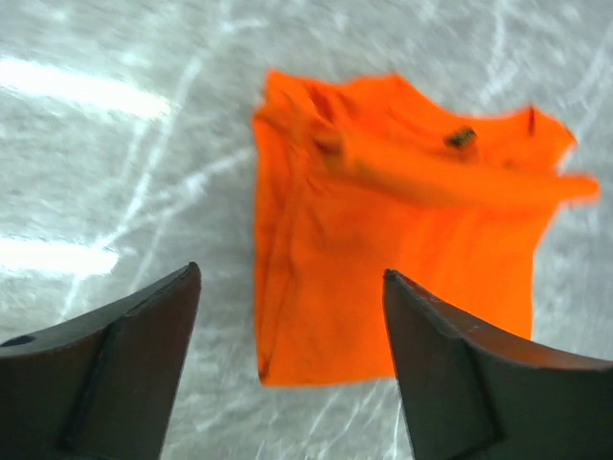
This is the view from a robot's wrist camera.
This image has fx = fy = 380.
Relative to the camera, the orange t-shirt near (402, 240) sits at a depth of 26.5 centimeters.
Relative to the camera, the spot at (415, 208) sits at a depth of 26.1 centimeters.
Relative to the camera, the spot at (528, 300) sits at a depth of 30.6 centimeters.
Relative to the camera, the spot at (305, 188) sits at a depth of 23.7 centimeters.
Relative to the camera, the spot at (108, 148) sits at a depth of 21.2 centimeters.
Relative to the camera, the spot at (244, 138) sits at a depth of 23.5 centimeters.
